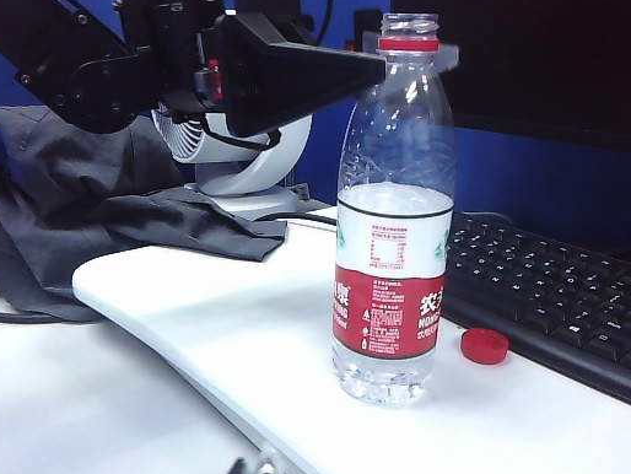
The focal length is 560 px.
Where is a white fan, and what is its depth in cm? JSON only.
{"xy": [237, 159], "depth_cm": 76.2}
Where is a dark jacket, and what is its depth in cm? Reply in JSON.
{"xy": [65, 202], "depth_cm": 58.0}
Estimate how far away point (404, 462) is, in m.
0.30
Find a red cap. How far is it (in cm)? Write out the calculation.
Position in the image: (484, 344)
Edges: (460, 342), (508, 350)
Span in the image = sqrt((508 - 460)**2 + (350 - 342)**2) = 49 px
Actual span ~ 3.3 cm
Depth = focal length * actual span / span in the image = 560 * 3.3 / 49 = 37.7 cm
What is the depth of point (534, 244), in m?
0.52
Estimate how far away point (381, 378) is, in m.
0.34
